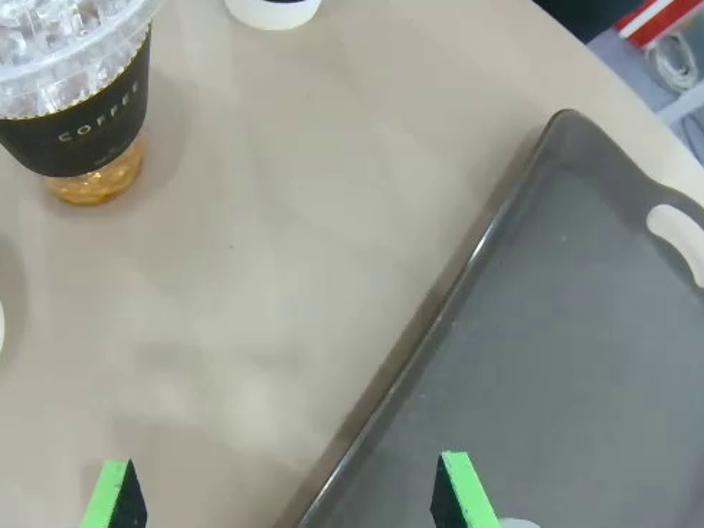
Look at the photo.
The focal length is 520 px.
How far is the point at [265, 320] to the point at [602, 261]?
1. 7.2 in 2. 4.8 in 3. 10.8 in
1.
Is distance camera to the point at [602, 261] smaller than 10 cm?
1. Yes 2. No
2.
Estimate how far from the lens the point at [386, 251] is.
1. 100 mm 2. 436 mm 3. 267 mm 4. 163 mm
3.
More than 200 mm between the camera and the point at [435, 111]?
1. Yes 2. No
1.
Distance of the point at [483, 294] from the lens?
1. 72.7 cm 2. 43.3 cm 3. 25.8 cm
3.
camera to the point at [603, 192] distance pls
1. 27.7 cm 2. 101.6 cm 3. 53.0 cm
1.
